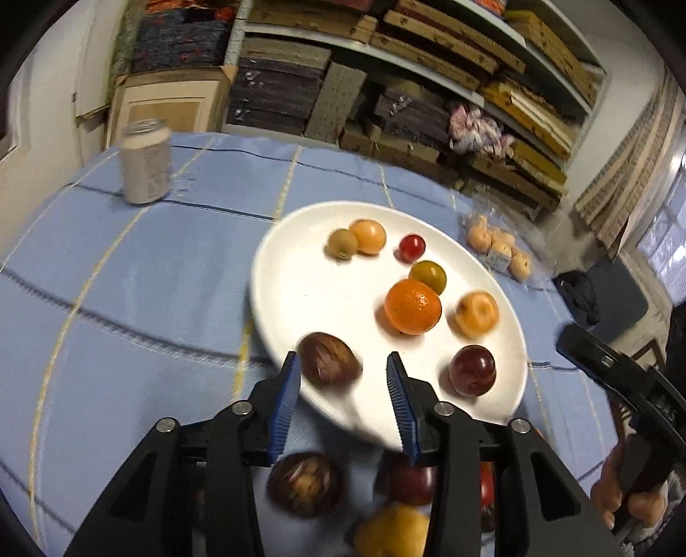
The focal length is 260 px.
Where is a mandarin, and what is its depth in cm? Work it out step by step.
Position in the image: (413, 306)
Endpoints: (393, 326), (431, 288)
Apparent size = sqrt((431 - 393)**2 + (326 - 288)**2) = 54 px
Real size ~ 4.2 cm
Distance = focal length * real size / apparent size = 260 * 4.2 / 54 = 20.2 cm
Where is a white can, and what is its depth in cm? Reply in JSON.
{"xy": [144, 145], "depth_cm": 17.8}
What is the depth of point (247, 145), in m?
0.382
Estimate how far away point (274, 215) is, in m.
0.279
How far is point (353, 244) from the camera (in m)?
0.244
